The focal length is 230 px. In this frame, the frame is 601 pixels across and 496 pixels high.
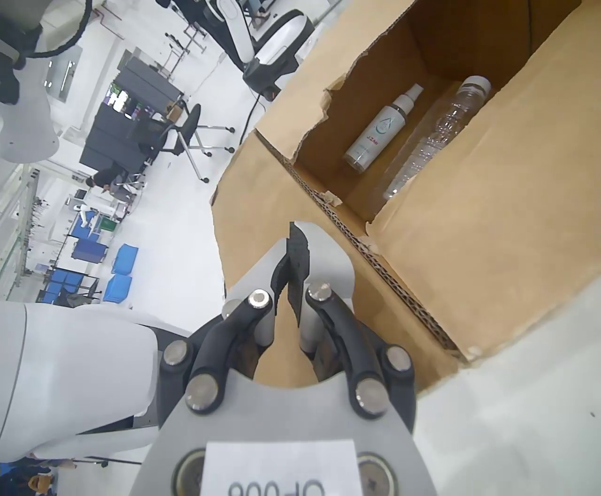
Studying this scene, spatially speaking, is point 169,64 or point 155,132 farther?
point 169,64

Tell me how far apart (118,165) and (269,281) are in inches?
218.90

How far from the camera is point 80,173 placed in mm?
4382

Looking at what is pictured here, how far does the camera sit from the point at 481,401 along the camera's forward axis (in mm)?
165

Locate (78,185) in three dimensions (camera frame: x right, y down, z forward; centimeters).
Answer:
(-429.6, -110.0, 437.6)

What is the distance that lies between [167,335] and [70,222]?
5.460 m

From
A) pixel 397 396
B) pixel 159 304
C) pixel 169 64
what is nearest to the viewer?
pixel 397 396

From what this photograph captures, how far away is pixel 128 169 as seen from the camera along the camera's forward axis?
14.369 feet

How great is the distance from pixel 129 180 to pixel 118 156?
1.651 ft

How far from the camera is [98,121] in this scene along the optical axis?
3730 mm

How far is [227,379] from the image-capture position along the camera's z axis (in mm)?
62

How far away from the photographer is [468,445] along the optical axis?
0.520ft

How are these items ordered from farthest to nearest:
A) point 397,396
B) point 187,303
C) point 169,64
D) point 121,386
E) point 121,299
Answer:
point 169,64 > point 121,299 > point 187,303 > point 121,386 > point 397,396

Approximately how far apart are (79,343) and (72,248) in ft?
17.243

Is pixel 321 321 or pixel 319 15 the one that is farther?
pixel 319 15

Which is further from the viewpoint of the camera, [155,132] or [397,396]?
[155,132]

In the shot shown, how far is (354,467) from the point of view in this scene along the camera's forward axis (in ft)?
0.148

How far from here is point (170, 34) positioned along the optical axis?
12.678 feet

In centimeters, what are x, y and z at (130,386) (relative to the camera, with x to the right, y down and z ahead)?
(-25.7, 23.4, 34.5)

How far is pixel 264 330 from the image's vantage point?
0.272 ft

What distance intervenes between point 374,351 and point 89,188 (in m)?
6.049

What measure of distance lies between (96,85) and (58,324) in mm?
6077

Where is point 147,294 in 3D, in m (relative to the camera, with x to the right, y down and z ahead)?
(-1.541, 0.591, 2.391)
